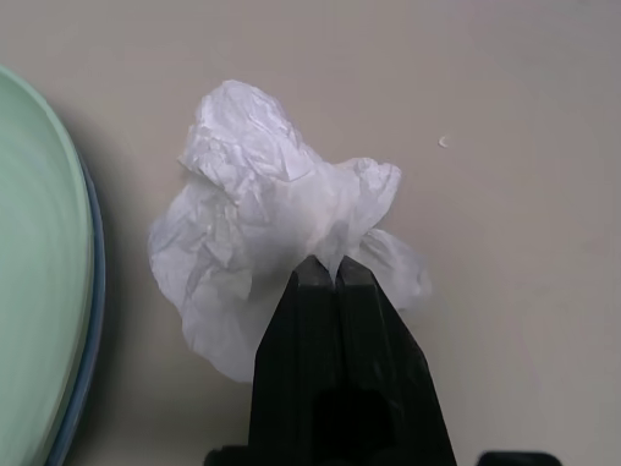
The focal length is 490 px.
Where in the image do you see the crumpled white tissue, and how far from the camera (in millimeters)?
(258, 217), 118 millimeters

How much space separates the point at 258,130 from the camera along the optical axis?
0.13 meters

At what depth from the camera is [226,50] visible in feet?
0.60

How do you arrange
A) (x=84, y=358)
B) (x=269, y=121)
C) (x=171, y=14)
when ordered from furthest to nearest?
(x=171, y=14)
(x=269, y=121)
(x=84, y=358)

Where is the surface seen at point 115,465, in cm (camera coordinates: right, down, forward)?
(-5.0, 5.9, 12.1)

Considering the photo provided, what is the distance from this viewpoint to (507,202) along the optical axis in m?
0.15

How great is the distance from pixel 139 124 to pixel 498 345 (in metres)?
0.14

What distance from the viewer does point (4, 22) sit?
0.641 feet

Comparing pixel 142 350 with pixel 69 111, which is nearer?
pixel 142 350

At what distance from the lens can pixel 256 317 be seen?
11.8 cm

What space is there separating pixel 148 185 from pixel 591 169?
14.3 centimetres

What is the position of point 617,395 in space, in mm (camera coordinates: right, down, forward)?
(77, 41, 126)

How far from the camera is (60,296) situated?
0.12 metres

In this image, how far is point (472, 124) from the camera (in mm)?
165

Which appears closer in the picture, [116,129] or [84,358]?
[84,358]

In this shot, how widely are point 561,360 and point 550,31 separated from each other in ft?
0.41

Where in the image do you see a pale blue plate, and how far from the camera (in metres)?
(98, 289), 0.118 metres

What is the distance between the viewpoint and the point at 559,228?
14.7cm

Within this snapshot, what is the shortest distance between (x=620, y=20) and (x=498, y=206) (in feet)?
0.33
